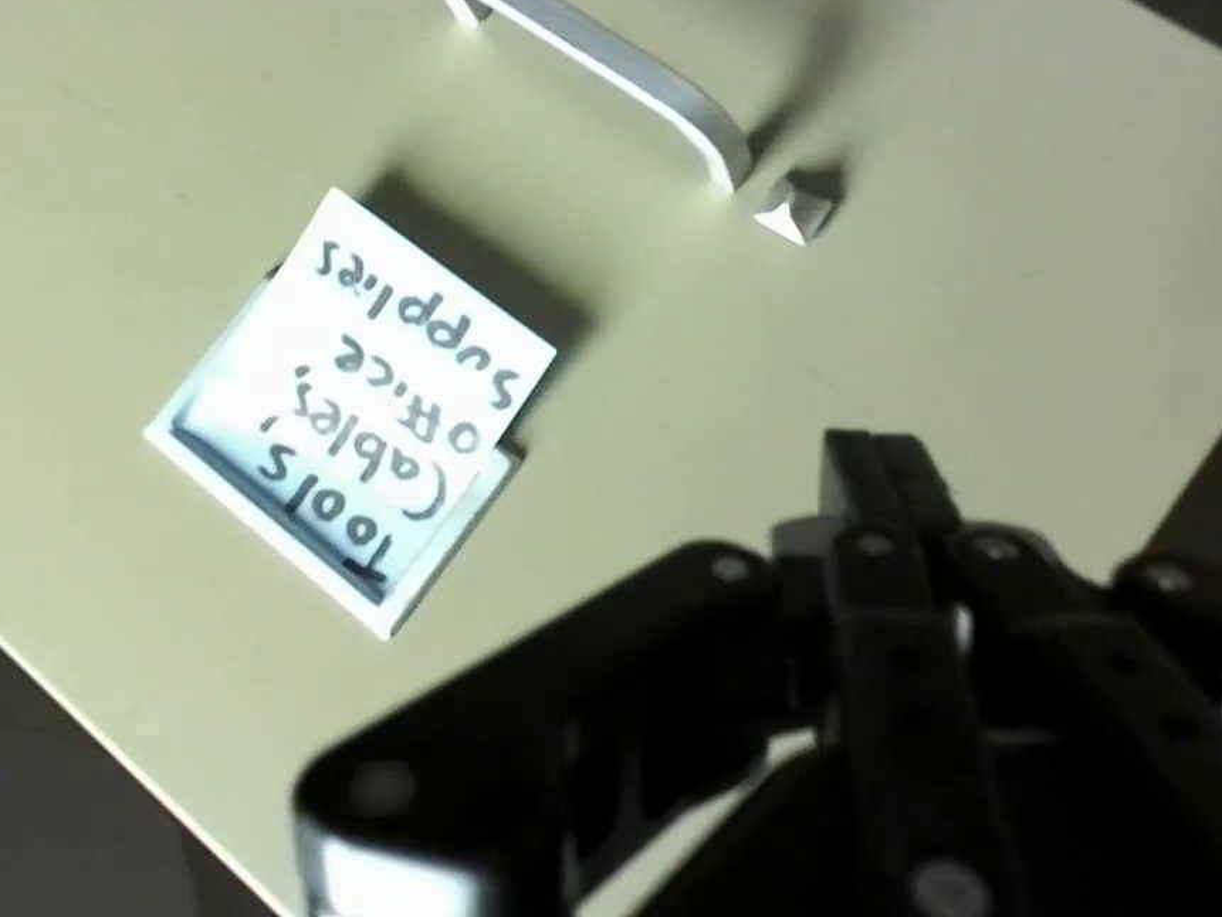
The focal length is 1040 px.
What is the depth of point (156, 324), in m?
0.284
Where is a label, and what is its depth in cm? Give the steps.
Location: (373, 378)
Edges: (269, 515), (447, 273)
Apparent size = sqrt((447 - 269)^2 + (515 - 273)^2) = 300 px
True size ≈ 7.7 cm
Distance from the camera = focal length * true size / apparent size = 1040 * 7.7 / 300 = 26.7 cm
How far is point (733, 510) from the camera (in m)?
0.256
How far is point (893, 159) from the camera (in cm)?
26.9
